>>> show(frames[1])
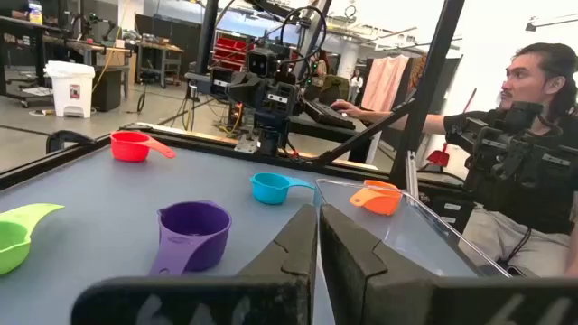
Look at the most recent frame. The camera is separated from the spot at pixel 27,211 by 13.2 in.
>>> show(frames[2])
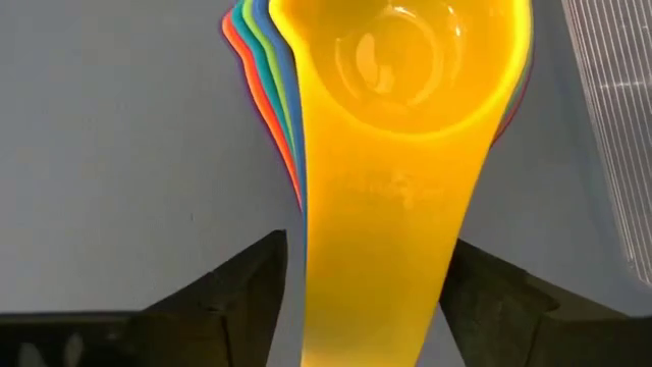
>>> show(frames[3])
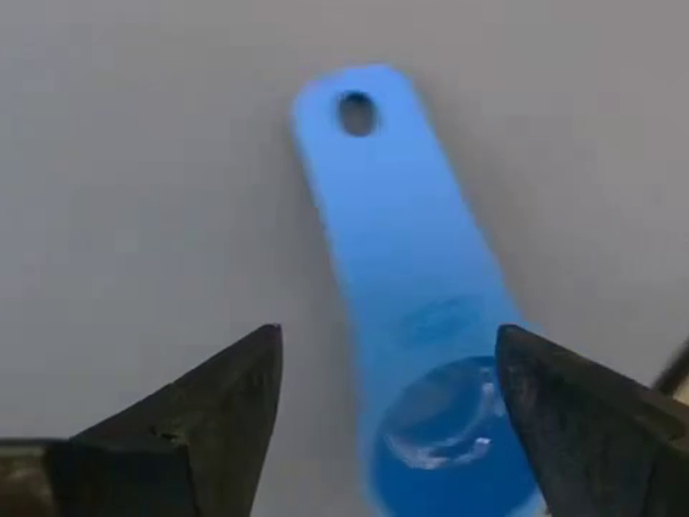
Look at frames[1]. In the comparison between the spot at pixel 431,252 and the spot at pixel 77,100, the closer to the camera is the spot at pixel 431,252.
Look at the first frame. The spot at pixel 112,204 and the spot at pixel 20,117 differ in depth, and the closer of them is the spot at pixel 112,204.
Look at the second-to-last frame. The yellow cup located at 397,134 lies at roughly 2.6 in from the camera.
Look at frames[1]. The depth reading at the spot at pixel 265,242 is 16.8 in.
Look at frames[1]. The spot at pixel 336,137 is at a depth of 45.7 in.
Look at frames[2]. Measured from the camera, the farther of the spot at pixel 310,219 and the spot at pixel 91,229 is the spot at pixel 91,229.
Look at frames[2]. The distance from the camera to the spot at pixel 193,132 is 5.5 in.
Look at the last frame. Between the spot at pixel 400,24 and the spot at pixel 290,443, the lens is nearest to the spot at pixel 400,24.
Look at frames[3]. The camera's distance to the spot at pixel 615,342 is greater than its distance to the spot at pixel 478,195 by 1.5 in.
